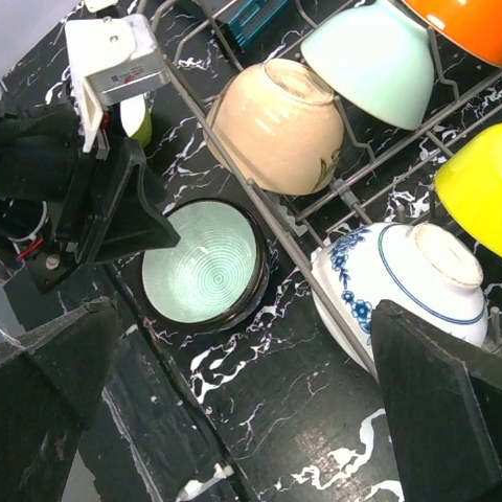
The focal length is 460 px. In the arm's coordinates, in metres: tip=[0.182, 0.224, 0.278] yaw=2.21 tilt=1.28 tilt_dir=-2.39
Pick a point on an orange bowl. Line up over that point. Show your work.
Orange bowl: at (480, 23)
Spot straight below the gripper: (363, 386)
Offset right in the image ≈ 0.126 m
Offset up in the image ≈ 0.239 m
Image right, in the arm's axes = (cos(yaw), sin(yaw)) = (cos(2.21), sin(2.21)) = (-0.597, 0.803)
Image up, in the arm's axes = (-sin(yaw), cos(yaw)) = (-0.803, -0.597)
Move = offset right · image right + offset up · image up = 0.126 · (-0.597, 0.803) + 0.239 · (-0.803, -0.597) = (-0.267, -0.042) m
Goal = tip + move = (0.182, 0.224) + (-0.267, -0.042) = (-0.085, 0.182) m
Length of the move = √((-0.267)² + (-0.042)²) = 0.270 m
Lined up before the move (within 0.02 m)? 0.270 ≥ 0.02, so no
